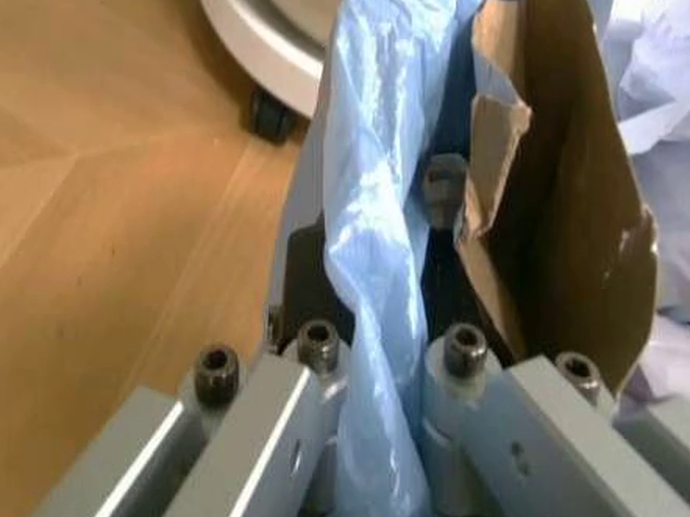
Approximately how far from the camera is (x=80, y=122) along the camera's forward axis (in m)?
0.489

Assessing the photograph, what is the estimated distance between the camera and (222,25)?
49.4 cm

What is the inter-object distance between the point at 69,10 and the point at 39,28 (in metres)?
0.036

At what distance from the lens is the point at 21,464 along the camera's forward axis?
378mm

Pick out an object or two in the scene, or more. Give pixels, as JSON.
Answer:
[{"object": "blue bag", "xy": [372, 197]}]

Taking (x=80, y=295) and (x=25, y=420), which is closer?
(x=25, y=420)

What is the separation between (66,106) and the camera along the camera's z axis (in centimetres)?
49.1

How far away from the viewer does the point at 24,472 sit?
37.7 centimetres

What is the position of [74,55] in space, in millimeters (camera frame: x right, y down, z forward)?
(-289, -162, 514)

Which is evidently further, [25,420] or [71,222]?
[71,222]

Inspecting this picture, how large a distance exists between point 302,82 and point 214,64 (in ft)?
0.484

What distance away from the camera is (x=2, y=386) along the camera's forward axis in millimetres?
391

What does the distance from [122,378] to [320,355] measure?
0.380 meters

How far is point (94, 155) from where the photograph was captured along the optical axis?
483mm

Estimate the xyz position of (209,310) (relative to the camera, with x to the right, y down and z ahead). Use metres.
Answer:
(-0.125, 0.035, 0.465)

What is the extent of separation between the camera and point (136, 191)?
1.586 feet

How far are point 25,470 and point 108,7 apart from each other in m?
0.377
